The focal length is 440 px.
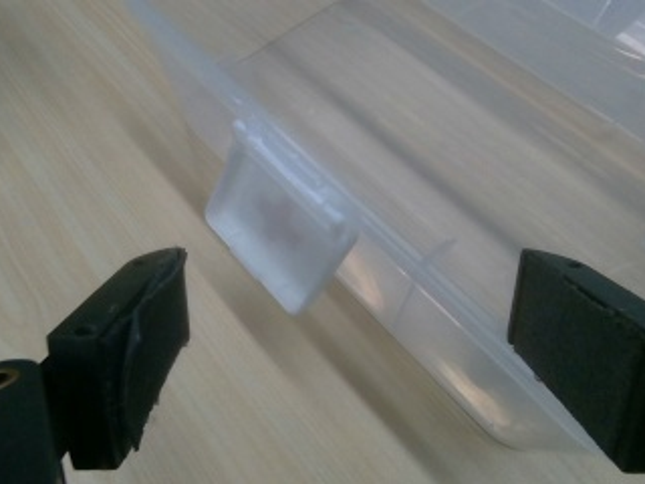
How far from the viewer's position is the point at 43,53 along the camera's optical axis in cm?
32.4

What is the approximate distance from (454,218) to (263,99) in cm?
15.3

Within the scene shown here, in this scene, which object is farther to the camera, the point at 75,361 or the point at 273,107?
the point at 273,107

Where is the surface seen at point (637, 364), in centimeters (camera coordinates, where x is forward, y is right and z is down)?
(6.8, 4.8, 1.9)

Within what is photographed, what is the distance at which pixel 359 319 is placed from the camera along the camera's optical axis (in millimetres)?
240

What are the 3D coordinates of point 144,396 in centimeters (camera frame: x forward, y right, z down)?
(7.5, -3.1, 2.7)

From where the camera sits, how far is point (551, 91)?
0.307 metres

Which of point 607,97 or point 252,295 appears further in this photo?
point 607,97

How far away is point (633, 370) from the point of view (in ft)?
0.225

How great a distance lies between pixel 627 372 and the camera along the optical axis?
7.0 centimetres

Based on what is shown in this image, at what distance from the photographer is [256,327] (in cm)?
23.7

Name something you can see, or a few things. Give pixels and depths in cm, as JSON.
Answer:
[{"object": "box", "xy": [508, 164], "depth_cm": 28.2}, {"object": "latch", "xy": [285, 226], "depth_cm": 18.8}]

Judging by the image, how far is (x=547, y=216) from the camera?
0.874 feet

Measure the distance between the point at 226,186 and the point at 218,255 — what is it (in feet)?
0.225

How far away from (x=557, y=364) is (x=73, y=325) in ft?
0.284

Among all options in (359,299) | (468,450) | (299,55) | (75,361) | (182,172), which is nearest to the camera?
(75,361)

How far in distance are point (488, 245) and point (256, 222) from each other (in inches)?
5.54

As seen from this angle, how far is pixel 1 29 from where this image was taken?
33.5 centimetres
